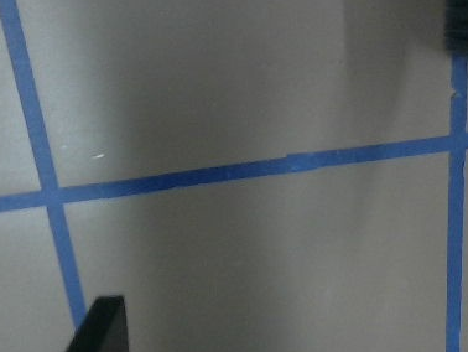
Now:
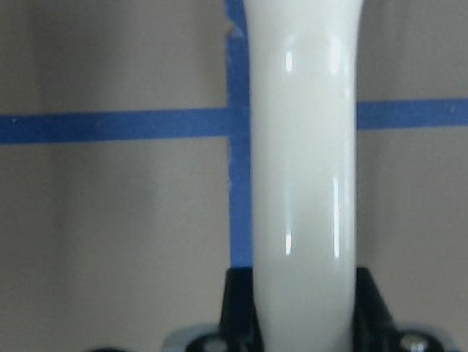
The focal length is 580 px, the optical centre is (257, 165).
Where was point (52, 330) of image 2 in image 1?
[347, 273]
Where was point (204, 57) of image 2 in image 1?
[439, 109]
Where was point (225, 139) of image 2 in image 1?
[449, 153]
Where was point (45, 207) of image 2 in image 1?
[350, 199]
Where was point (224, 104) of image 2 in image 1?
[448, 134]
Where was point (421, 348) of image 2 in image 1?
on the gripper
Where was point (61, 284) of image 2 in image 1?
[354, 244]
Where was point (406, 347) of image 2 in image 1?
on the gripper
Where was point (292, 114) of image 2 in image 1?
out of view
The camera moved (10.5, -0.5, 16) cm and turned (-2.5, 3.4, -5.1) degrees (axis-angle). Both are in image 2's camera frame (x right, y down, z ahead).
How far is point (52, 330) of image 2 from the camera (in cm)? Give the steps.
Match in image 1: (347, 273)
Lens distortion: small
Corrected for the turn = (347, 273) rotated by (2.5, -3.4, 5.1) degrees = (303, 252)
Shift in x = 303 - 52 = 251 px
Pixels from centre = 303 - 257 = 46 px
Depth = (focal length · move right - pixels from centre · move ahead) / shift = (580 · 10.5 - 46 · 16) / 251 = (6090 - 736) / 251 = 5354 / 251 = 21.3 cm
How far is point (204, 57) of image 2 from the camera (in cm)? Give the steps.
Match in image 1: (439, 109)
Lens distortion: small
Corrected for the turn = (439, 109) rotated by (2.5, -3.4, 5.1) degrees = (408, 99)
Shift in x = 408 - 204 = 204 px
Pixels from centre = 408 - 257 = 151 px
Depth = (focal length · move right - pixels from centre · move ahead) / shift = (580 · 10.5 - 151 · 16) / 204 = (6090 - 2416) / 204 = 3674 / 204 = 18.0 cm
